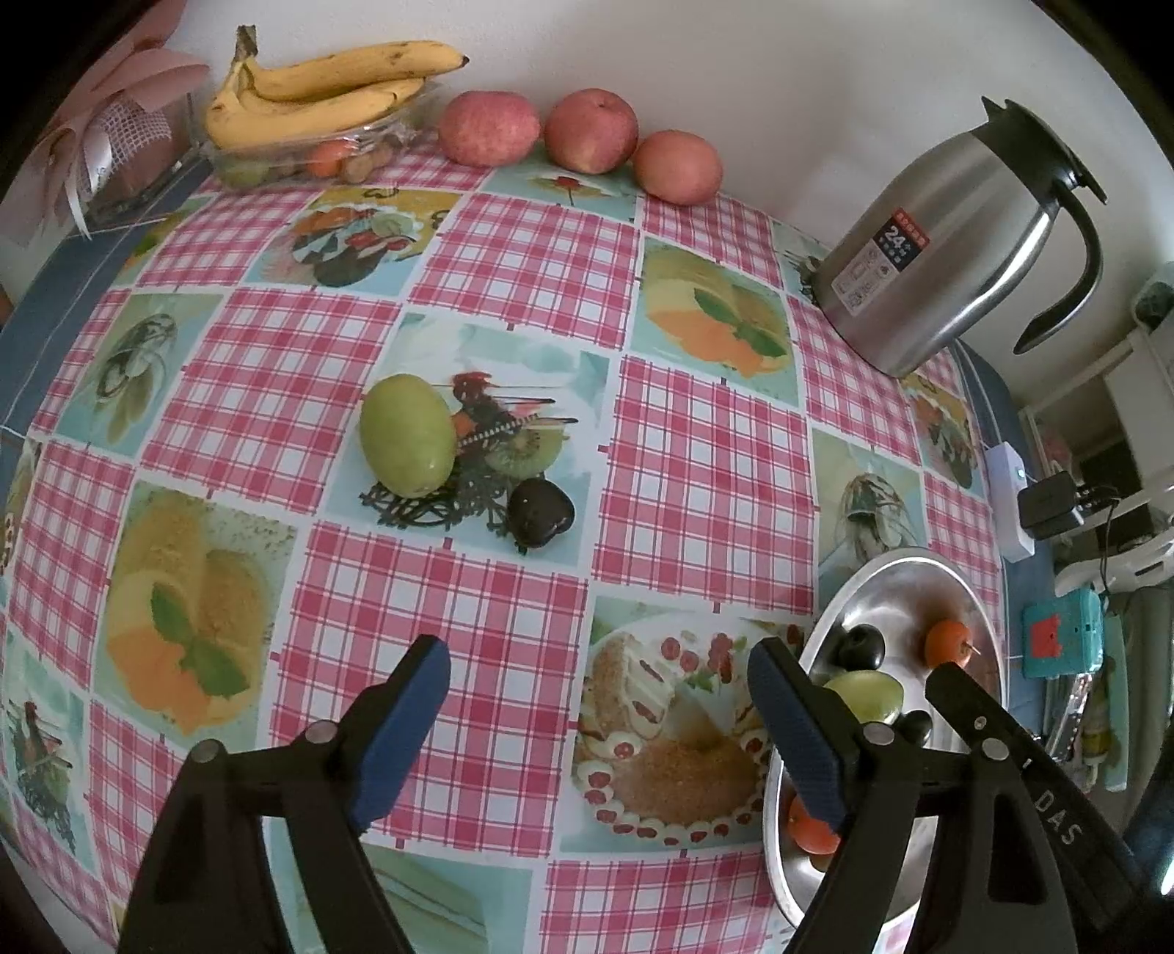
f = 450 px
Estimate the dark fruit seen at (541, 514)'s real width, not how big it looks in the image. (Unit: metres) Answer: 0.027 metres
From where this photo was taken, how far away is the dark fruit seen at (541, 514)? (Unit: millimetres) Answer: 172 millimetres
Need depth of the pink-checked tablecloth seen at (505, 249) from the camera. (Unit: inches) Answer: 9.1 inches
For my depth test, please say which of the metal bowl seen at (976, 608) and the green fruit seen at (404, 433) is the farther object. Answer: the metal bowl
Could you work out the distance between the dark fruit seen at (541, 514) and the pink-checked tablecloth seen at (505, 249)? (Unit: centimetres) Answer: 17.2 centimetres
